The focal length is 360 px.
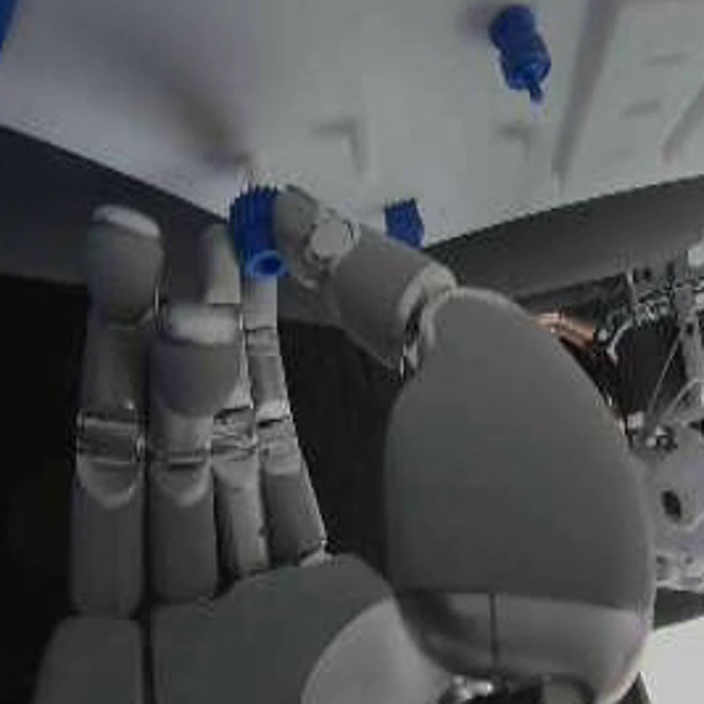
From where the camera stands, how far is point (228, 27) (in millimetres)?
70

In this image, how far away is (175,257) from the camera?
7.93 inches

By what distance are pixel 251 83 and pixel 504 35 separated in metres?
0.072

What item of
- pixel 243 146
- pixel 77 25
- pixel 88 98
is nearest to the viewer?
pixel 77 25

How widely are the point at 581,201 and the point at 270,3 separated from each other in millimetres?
233

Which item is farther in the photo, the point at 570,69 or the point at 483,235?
the point at 483,235

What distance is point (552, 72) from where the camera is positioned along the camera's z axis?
99 mm

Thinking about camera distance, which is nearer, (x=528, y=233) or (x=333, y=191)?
(x=333, y=191)

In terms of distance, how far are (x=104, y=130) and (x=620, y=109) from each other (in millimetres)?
188

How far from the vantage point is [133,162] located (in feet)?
0.343

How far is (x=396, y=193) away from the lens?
0.569 feet

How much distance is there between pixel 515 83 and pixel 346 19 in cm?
4.7

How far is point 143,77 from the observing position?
7.5 centimetres

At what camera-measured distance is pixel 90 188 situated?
11.5 centimetres

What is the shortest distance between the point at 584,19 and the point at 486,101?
4.3 centimetres

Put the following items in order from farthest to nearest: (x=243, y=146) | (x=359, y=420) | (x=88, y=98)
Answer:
(x=359, y=420), (x=243, y=146), (x=88, y=98)

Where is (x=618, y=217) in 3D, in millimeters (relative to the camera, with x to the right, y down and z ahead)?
(232, -93, 252)

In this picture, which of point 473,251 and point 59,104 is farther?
point 473,251

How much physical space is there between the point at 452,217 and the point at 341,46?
145mm

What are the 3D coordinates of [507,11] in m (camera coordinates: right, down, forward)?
(0.044, -0.074, 0.075)

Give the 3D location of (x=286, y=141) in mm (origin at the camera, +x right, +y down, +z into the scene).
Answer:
(-23, -61, 118)

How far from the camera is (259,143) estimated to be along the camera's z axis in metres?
0.116

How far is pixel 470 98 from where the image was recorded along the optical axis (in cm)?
11.1
